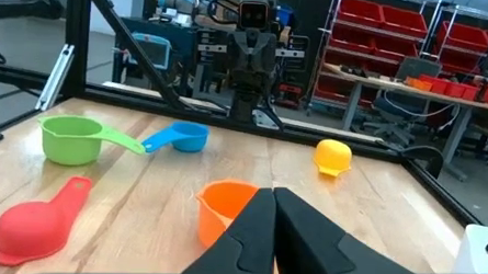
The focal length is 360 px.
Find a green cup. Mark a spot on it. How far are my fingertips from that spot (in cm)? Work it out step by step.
Where the fingertips would meet: at (270, 202), depth ≈ 10.9 cm
Green cup: at (67, 145), depth ≈ 45.2 cm
Ahead = object depth - fingertip depth = 45.2 - 10.9 = 34.3 cm
Right of the fingertips ≈ -22.6 cm
Down from the fingertips ≈ -1.4 cm
Total distance = √(ahead² + right² + down²) = √(34.3² + (-22.6)² + (-1.4)²) = 41.1 cm
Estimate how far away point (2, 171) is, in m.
0.426
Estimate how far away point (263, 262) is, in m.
0.062
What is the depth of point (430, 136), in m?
3.797
